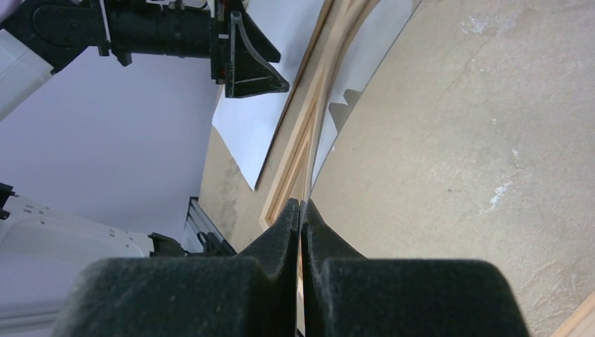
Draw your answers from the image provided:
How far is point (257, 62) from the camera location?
367 mm

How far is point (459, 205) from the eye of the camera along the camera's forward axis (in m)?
0.23

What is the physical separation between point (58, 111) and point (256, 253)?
745mm

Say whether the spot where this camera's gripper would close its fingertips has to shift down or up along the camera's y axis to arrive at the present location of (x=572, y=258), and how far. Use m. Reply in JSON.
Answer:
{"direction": "down", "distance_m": 0.034}

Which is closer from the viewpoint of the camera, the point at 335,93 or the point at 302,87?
the point at 335,93

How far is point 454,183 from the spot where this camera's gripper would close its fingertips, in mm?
149

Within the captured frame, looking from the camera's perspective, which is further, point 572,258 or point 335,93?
point 335,93

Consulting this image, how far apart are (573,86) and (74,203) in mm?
852

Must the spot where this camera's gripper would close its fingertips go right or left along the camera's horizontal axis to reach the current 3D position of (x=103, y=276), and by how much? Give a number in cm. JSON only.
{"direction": "left", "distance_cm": 2.0}

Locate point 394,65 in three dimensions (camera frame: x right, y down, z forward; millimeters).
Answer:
(90, -106, 299)

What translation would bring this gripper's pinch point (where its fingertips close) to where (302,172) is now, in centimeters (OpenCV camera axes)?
(0.1, -1.7, 25.9)

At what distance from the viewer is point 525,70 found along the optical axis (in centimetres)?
20.5

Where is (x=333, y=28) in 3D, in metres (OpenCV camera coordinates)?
(0.038, -0.183, 0.383)

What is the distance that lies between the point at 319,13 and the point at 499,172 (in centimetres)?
31.4

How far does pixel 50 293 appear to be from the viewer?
70.4 cm

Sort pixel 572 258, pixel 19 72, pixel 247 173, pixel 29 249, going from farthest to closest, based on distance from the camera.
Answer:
pixel 247 173 → pixel 29 249 → pixel 19 72 → pixel 572 258

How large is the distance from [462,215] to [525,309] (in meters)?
0.07

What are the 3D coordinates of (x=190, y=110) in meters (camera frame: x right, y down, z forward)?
(-0.279, -0.156, 0.752)

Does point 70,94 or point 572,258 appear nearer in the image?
point 572,258

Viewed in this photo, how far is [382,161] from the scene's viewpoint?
0.986 ft

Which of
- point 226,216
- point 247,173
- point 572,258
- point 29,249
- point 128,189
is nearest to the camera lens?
point 572,258

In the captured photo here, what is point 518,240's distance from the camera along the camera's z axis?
198mm

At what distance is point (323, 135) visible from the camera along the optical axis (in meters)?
0.38

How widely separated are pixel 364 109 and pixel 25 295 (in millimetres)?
846

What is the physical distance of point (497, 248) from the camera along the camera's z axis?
20.8cm

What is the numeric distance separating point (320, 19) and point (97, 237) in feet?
1.43

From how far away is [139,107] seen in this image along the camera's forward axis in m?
0.69
